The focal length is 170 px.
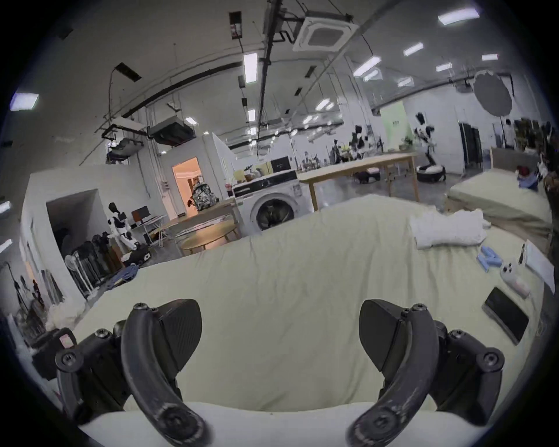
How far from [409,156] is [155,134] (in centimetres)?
626.5

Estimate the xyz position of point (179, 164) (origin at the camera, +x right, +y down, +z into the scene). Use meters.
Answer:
(-3.890, -2.306, 5.459)

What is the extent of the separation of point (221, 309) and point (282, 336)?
0.211 metres

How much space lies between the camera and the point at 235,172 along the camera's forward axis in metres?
7.408

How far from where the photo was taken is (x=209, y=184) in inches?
230.22

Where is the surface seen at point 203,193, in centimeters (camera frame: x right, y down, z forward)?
(-76.8, -30.1, 155.1)

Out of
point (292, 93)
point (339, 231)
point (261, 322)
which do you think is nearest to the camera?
point (261, 322)

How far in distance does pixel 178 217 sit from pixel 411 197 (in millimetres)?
3487

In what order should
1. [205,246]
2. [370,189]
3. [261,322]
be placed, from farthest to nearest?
[370,189] > [205,246] > [261,322]

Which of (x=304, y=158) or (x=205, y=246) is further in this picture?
(x=304, y=158)

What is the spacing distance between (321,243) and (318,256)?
87 millimetres

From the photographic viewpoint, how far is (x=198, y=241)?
1679mm

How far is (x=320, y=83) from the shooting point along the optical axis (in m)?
5.575

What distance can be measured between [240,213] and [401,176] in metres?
4.441

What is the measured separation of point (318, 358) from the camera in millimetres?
234

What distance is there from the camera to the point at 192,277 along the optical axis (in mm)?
641

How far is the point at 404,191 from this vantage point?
2526 mm

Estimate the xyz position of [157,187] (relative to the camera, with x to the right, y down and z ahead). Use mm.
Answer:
(-4406, -1309, 4826)

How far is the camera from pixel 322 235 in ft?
2.220

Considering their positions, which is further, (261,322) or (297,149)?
(297,149)

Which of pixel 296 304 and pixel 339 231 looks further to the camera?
pixel 339 231

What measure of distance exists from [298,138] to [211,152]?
4006 mm

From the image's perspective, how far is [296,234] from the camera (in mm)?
766
